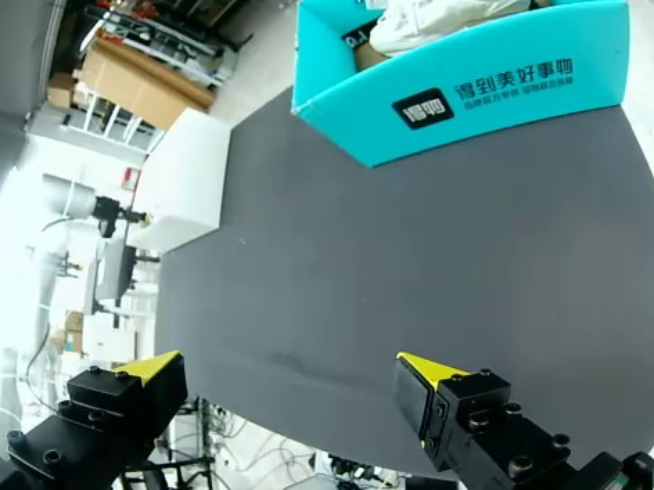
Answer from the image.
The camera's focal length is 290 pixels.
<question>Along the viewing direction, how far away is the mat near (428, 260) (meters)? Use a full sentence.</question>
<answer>The mat near (428, 260) appears at a camera distance of 0.332 meters.</answer>
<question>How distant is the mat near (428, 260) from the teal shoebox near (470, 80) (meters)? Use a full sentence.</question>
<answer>In the real scene, the teal shoebox near (470, 80) and the mat near (428, 260) are separated by 0.206 meters, point to point.</answer>
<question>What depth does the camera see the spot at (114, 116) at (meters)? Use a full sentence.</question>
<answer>From where the picture was taken, the spot at (114, 116) is about 3.282 meters away.</answer>
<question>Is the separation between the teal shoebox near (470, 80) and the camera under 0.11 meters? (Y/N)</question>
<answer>N</answer>
